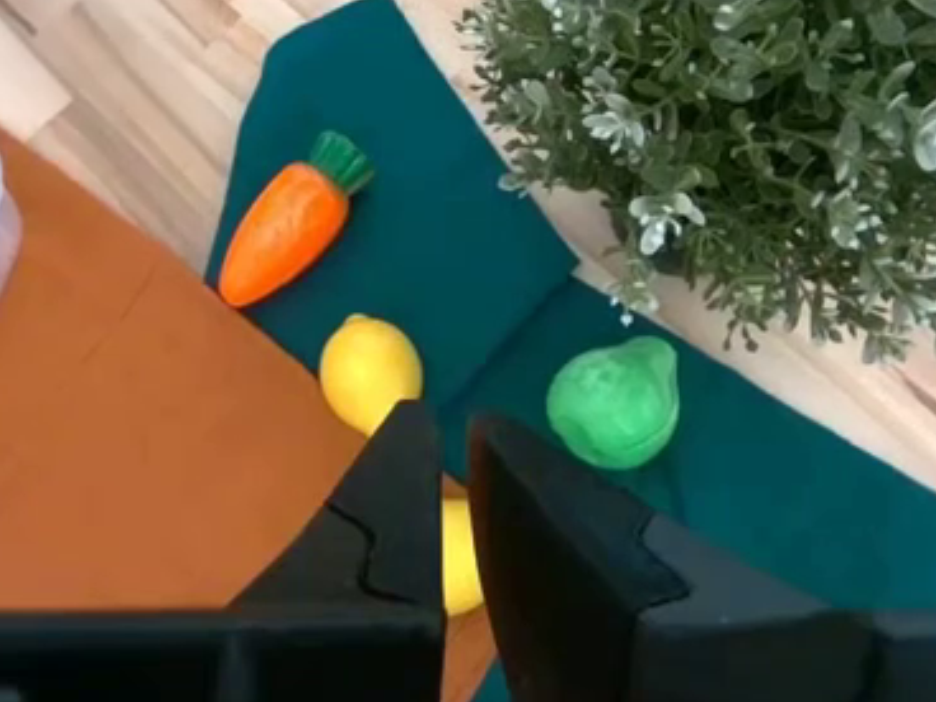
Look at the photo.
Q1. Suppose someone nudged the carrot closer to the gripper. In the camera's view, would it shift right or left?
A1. right

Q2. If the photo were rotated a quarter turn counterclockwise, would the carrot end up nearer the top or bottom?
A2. bottom

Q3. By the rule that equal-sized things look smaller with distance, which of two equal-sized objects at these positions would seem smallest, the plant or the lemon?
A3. the lemon

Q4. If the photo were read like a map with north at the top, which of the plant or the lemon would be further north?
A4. the plant

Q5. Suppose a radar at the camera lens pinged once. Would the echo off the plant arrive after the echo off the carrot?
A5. no

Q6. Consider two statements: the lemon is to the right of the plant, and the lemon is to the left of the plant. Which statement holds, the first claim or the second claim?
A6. the second claim

